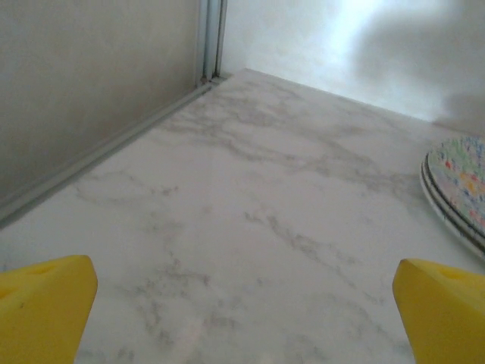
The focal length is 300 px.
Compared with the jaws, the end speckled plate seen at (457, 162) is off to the right.
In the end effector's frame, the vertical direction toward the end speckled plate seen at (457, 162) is down.
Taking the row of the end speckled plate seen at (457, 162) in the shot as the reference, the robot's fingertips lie below it.
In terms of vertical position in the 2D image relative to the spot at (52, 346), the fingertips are further up.
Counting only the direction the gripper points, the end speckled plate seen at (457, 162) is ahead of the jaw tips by 23.4 centimeters.
